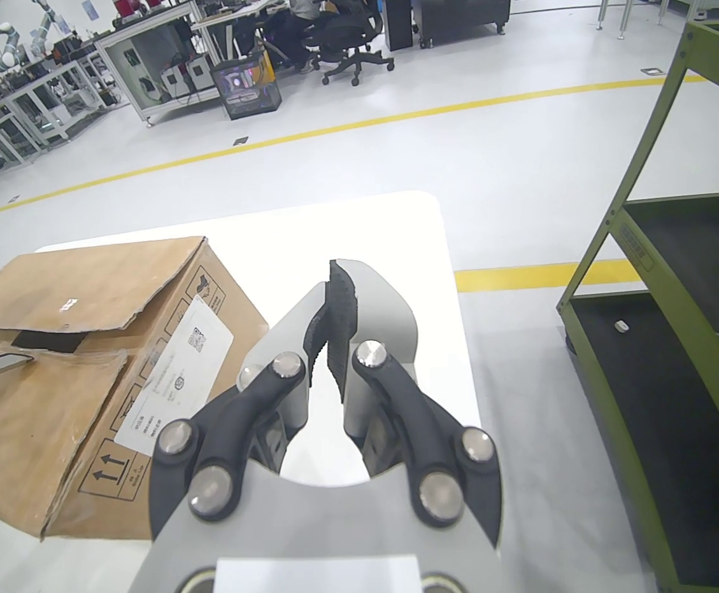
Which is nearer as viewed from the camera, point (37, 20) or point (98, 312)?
point (98, 312)

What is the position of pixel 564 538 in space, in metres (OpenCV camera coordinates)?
(0.453, 0.536, 0.677)

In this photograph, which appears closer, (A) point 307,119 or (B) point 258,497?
(B) point 258,497

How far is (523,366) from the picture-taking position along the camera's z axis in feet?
3.018

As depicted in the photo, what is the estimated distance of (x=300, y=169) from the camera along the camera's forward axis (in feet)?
5.925

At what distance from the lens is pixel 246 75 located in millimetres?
2318

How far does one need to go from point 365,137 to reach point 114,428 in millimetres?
2037

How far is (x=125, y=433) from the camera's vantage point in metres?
0.200

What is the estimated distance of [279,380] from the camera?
81mm

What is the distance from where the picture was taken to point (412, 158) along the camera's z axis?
1.674 meters

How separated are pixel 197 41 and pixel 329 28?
1.525 meters

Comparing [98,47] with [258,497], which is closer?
[258,497]

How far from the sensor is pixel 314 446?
1.009 feet

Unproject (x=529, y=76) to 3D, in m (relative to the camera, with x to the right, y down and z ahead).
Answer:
(1.174, -1.513, 2.043)

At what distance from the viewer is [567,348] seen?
929 millimetres

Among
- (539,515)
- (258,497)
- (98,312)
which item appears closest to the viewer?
(258,497)

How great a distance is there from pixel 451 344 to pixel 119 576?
0.401 metres

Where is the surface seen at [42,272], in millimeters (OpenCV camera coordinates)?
(-349, -25, 294)

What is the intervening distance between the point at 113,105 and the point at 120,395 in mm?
5477

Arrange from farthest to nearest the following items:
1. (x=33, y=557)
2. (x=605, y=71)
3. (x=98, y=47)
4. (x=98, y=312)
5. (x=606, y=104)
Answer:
(x=98, y=47) > (x=605, y=71) > (x=606, y=104) > (x=33, y=557) > (x=98, y=312)

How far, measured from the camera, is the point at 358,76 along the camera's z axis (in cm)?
240.8

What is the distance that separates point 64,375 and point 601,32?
3.813 metres

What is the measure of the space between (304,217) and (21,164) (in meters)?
5.054
